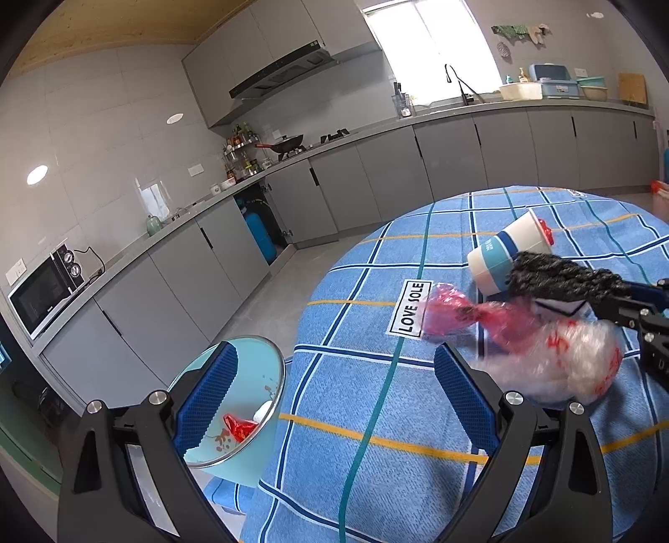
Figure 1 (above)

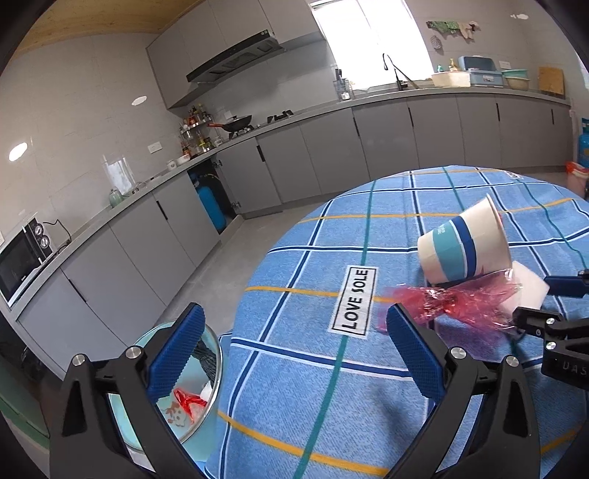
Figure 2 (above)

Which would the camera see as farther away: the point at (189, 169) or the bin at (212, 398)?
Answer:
Of the point at (189, 169) and the bin at (212, 398), the one farther from the camera is the point at (189, 169).
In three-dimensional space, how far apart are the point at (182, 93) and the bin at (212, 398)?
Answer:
The bin at (212, 398) lies at a distance from the point at (182, 93) of about 258.5 cm.
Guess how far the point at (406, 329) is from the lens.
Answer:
From the lens, the point at (406, 329) is about 8.7 cm away.
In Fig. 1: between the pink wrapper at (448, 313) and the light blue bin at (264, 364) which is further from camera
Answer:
Between the pink wrapper at (448, 313) and the light blue bin at (264, 364), the more distant from the lens is the light blue bin.
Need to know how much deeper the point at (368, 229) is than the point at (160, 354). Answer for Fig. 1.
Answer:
Behind the point at (160, 354), at a greater camera distance, sits the point at (368, 229), by 97.8 cm.
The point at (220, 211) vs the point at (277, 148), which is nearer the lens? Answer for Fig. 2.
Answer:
Of the point at (220, 211) and the point at (277, 148), nearest the camera position is the point at (277, 148).
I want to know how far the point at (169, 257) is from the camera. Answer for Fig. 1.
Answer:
Relative to the camera, the point at (169, 257) sits at a depth of 119.0 cm.
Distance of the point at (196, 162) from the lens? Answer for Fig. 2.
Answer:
The point at (196, 162) lies at roughly 165.5 cm from the camera.
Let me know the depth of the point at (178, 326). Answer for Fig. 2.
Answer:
Seen from the camera, the point at (178, 326) lies at a depth of 8.2 cm.
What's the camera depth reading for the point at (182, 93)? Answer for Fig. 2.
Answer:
From the lens, the point at (182, 93) is about 178.7 cm away.
